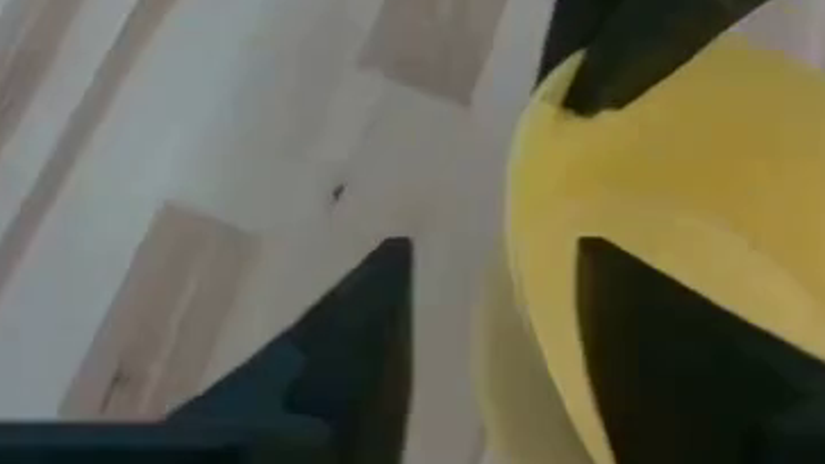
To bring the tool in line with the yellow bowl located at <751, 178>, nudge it right.
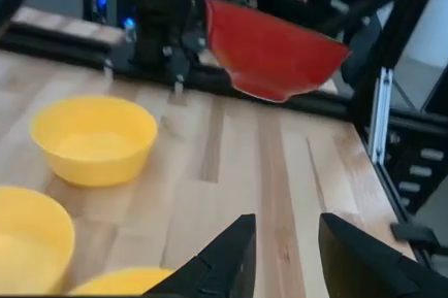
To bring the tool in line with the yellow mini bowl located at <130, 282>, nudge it left.
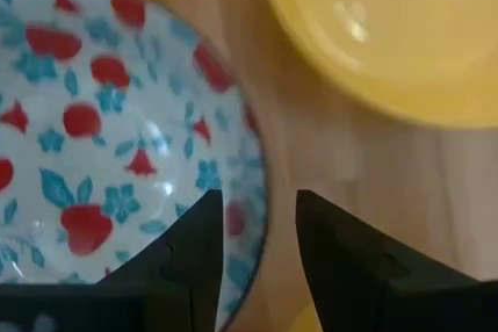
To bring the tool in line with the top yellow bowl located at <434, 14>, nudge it right.
